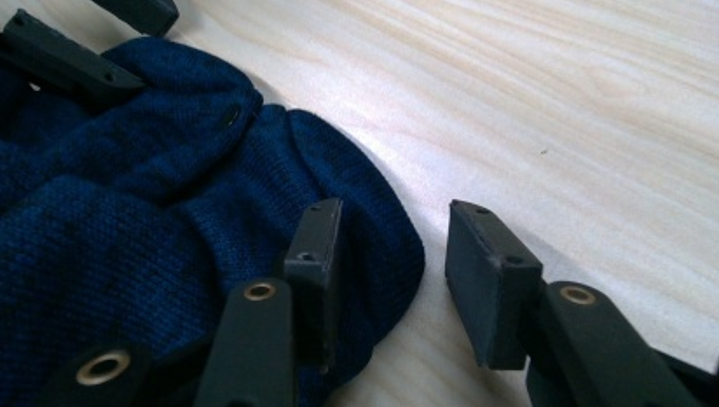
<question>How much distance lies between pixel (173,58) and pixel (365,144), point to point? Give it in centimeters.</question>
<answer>8.1 centimeters</answer>
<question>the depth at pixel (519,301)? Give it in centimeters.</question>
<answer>6.8 centimeters</answer>
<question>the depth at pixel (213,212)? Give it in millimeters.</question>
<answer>95 millimeters</answer>
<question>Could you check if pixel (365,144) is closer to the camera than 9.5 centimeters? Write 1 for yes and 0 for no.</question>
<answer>0</answer>
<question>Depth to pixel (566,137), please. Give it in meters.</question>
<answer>0.125 meters</answer>
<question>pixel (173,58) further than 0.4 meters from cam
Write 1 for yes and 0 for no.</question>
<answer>0</answer>
